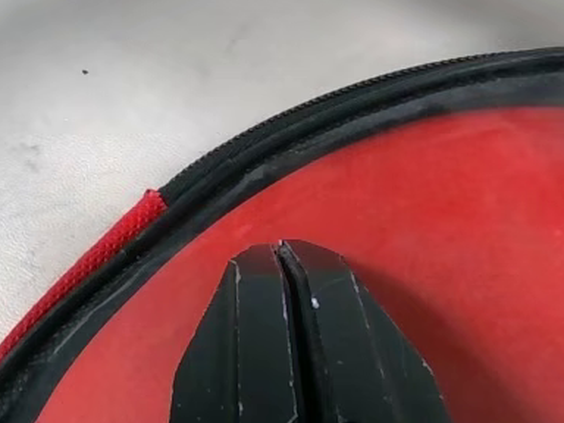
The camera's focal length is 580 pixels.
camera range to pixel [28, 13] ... 147 mm.
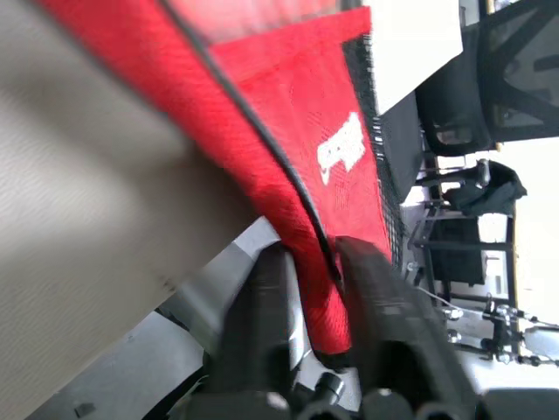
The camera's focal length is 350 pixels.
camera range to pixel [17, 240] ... 91 mm.
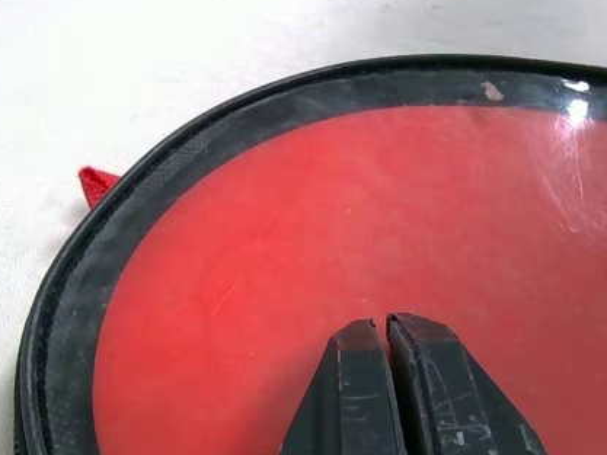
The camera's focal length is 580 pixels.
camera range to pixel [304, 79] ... 171 mm.
